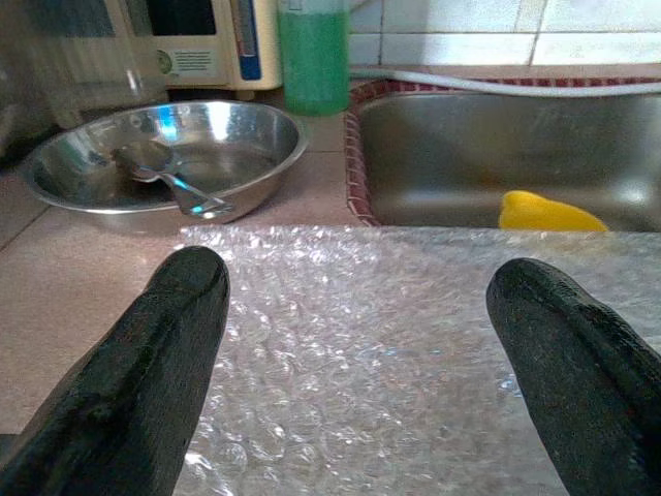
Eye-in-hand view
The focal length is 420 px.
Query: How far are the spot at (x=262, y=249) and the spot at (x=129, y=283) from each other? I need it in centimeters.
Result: 6.7 centimeters
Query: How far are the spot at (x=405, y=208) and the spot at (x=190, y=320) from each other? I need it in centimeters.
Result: 44.6 centimeters
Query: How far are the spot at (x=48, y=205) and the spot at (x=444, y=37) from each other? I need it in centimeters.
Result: 46.2 centimeters
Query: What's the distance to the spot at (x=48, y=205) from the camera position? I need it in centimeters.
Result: 25.1 centimeters
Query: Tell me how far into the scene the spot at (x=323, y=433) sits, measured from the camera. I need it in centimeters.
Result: 11.8 centimeters
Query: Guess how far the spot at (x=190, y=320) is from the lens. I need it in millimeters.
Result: 76 millimeters
